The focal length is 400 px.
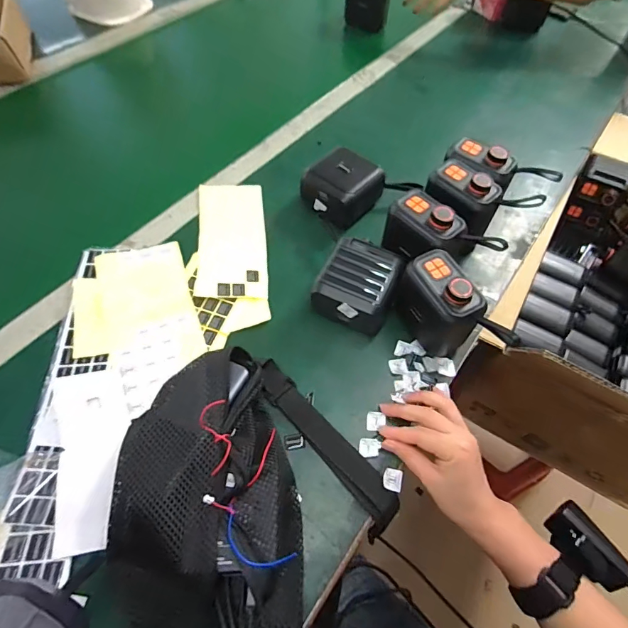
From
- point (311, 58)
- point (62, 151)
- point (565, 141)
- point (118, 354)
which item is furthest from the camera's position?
point (311, 58)

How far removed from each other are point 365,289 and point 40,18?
3.696ft

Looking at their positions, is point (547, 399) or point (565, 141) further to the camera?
point (565, 141)

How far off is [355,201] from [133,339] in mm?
318

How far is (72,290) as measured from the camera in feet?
1.565

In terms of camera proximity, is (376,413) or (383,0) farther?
(383,0)

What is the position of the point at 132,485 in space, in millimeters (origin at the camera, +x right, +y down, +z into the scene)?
(-148, 142, 344)

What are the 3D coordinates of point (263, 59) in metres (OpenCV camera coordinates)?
(-0.144, -0.752, 1.197)

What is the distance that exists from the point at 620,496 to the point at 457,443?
19.23 inches

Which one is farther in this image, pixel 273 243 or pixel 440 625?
pixel 440 625

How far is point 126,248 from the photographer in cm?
51.8

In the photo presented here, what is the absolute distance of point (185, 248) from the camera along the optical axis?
52.4 cm

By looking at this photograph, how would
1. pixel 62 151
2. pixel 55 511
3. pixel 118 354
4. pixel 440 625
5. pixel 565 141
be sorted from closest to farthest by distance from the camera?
pixel 55 511, pixel 118 354, pixel 565 141, pixel 62 151, pixel 440 625

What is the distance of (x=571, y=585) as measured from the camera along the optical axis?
1.057 ft

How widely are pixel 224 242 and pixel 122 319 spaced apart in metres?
0.153

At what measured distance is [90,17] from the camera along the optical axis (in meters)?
0.823

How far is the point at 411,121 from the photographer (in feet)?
2.310

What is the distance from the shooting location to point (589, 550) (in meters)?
0.327

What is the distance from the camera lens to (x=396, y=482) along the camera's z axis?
0.388 meters

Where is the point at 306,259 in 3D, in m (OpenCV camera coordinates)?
(-0.007, -0.071, 0.524)

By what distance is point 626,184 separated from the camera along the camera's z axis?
0.658m

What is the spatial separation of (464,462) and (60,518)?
1.149ft

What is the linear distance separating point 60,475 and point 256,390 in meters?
0.180
